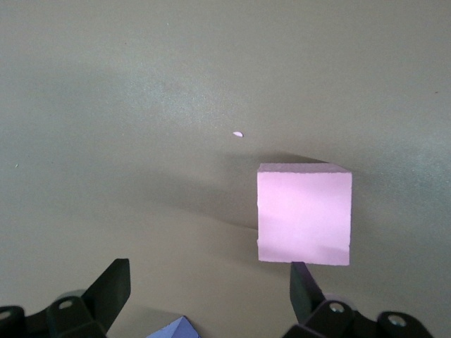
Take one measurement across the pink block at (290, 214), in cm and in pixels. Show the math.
Physical size ~ 5.8 cm
Opposite edges: (258, 214), (350, 214)
Size in pixels = 350 - 258 = 92 px
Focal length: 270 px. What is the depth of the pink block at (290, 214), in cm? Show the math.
Depth = focal length * physical size / size in pixels = 270 * 5.8 / 92 = 17.0 cm
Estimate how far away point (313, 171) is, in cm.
18.0
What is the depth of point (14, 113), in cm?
27.4
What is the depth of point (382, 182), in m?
0.223
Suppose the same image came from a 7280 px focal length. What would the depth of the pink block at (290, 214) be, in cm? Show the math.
Depth = focal length * physical size / size in pixels = 7280 * 5.8 / 92 = 459.0 cm
